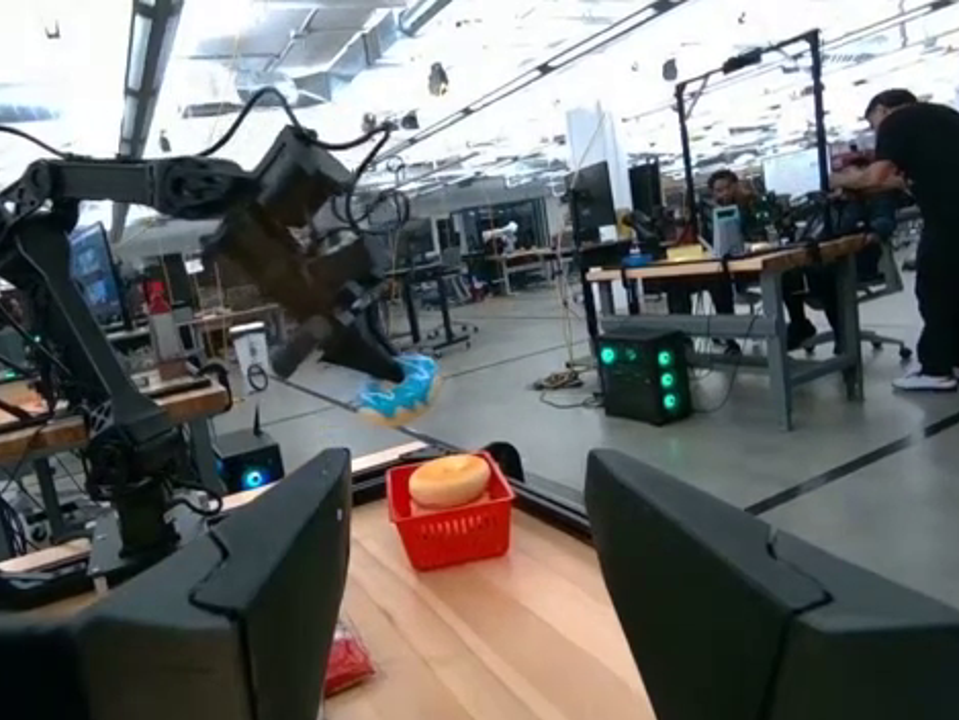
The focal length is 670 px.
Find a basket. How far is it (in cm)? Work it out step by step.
Location: (454, 534)
Edges: (393, 521), (512, 501)
Apparent span = √((512 - 393)² + (521 - 501)²) = 121 px
Actual span ≈ 10.6 cm
Depth = focal length · actual span / apparent span = 670 · 10.6 / 121 = 58.7 cm
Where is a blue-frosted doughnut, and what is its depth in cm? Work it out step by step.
Location: (391, 401)
Edges: (366, 419), (436, 365)
Apparent span = √((436 - 366)² + (419 - 365)²) = 88 px
Actual span ≈ 8.0 cm
Depth = focal length · actual span / apparent span = 670 · 8.0 / 88 = 60.9 cm
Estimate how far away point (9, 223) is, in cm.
68.2
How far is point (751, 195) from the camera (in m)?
3.186
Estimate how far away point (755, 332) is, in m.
3.043
